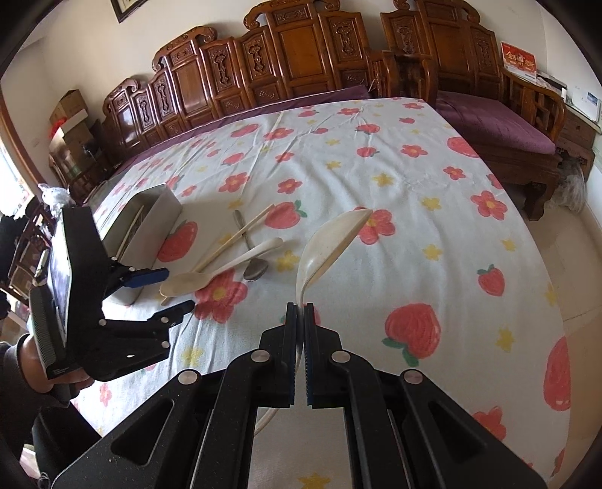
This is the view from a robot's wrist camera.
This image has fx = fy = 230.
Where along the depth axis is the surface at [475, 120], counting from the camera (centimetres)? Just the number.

51.6

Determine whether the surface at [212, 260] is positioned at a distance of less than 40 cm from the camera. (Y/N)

Y

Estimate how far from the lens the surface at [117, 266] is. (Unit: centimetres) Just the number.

19.8

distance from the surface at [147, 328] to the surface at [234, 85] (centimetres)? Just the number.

136.3

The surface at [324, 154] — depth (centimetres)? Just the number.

36.0

